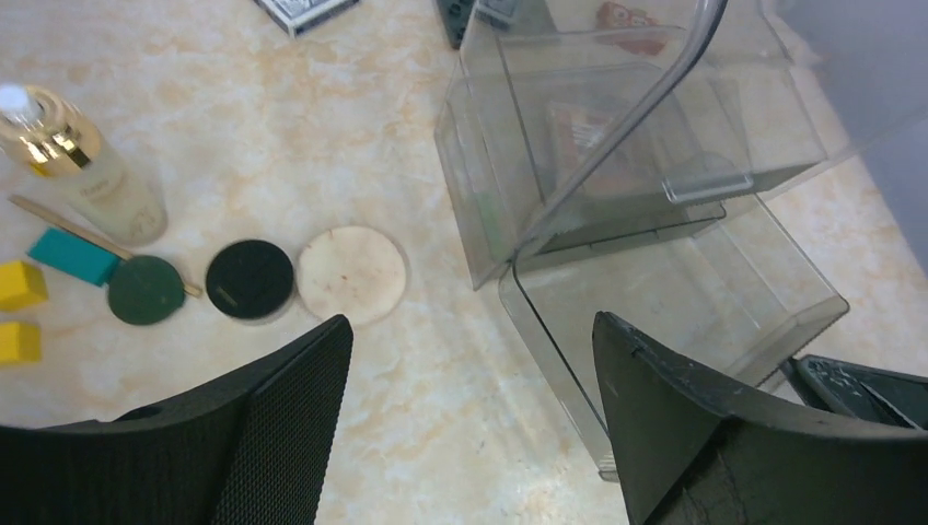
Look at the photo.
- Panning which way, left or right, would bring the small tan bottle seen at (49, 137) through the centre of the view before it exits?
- Left
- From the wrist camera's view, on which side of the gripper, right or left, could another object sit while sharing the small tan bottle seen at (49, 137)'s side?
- Left
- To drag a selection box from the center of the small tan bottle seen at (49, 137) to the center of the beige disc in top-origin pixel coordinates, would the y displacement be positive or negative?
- Positive
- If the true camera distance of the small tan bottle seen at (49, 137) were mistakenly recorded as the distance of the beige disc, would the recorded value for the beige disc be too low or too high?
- Too low
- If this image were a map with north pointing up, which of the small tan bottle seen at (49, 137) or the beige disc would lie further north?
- The small tan bottle
